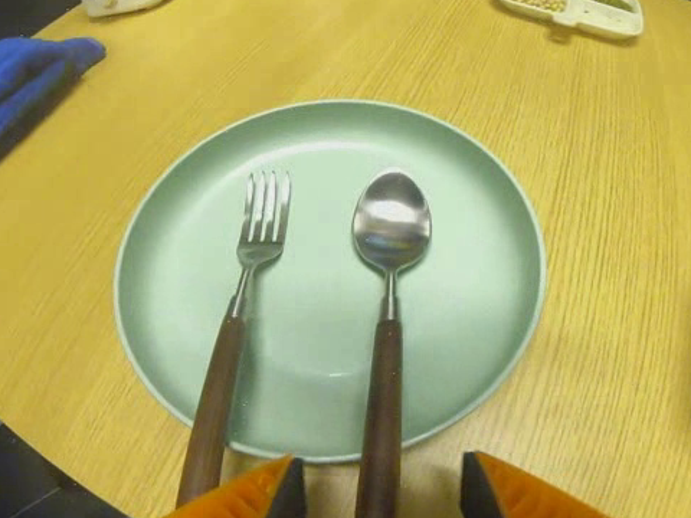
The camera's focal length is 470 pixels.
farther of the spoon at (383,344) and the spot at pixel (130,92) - the spot at pixel (130,92)
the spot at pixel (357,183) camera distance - 26.9cm
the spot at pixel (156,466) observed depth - 19.3cm
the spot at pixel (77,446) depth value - 20.0cm
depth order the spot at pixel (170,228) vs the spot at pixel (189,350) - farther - the spot at pixel (170,228)
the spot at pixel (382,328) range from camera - 20.0cm
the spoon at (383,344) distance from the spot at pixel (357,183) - 12.0cm
